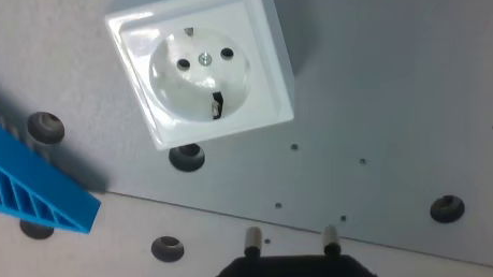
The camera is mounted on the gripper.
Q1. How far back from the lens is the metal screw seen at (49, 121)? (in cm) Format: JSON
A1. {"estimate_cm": 32.5}

